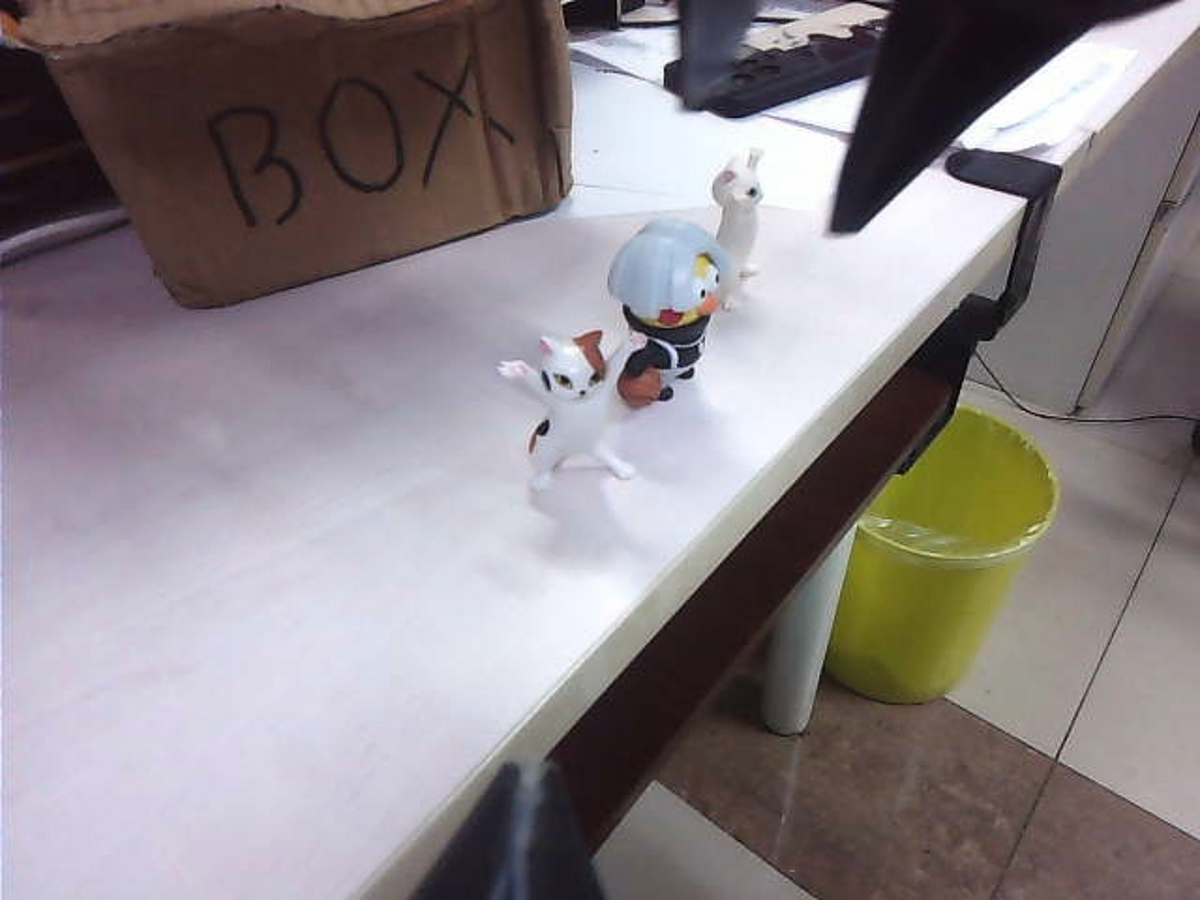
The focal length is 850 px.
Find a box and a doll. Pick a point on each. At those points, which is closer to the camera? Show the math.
Box: pixel (282, 141), depth: about 34.0 cm
Doll: pixel (668, 270), depth: about 26.8 cm
Compare the depths: 26.8 < 34.0
Closer: doll
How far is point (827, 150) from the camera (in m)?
0.46
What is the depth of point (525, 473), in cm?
28.3
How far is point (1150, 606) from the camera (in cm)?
118.1
